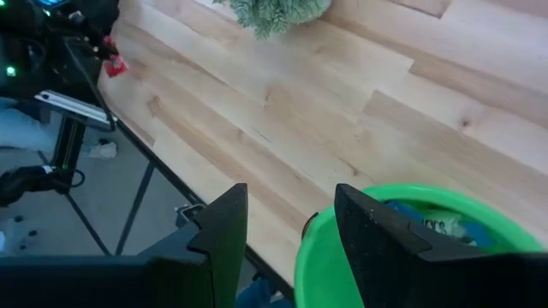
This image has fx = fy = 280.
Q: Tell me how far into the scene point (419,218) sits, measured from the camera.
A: About 258 millimetres from the camera.
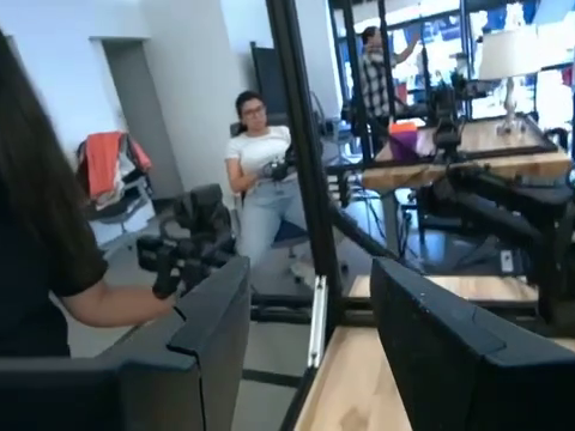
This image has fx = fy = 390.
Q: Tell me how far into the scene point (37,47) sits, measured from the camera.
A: About 3588 millimetres from the camera.
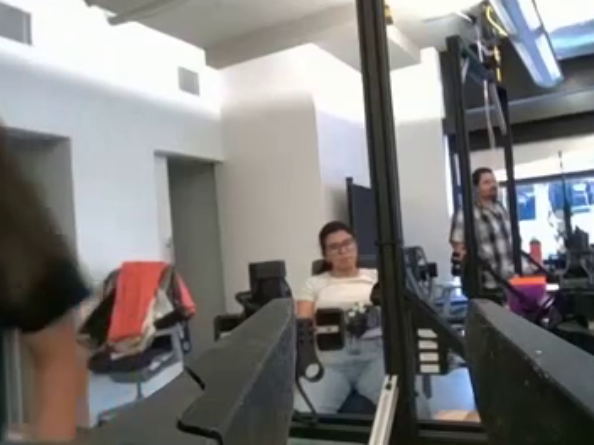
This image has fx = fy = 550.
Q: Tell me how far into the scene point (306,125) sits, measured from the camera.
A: About 5015 millimetres from the camera.
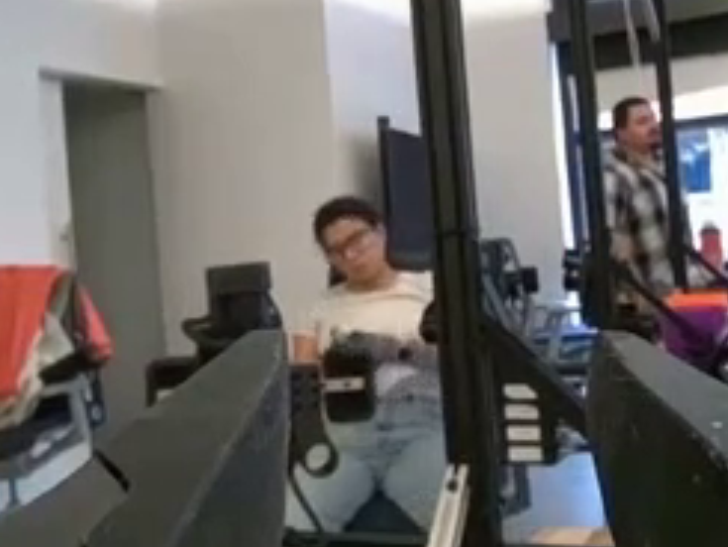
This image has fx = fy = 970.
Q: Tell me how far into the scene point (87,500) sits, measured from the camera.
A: About 70 millimetres from the camera.
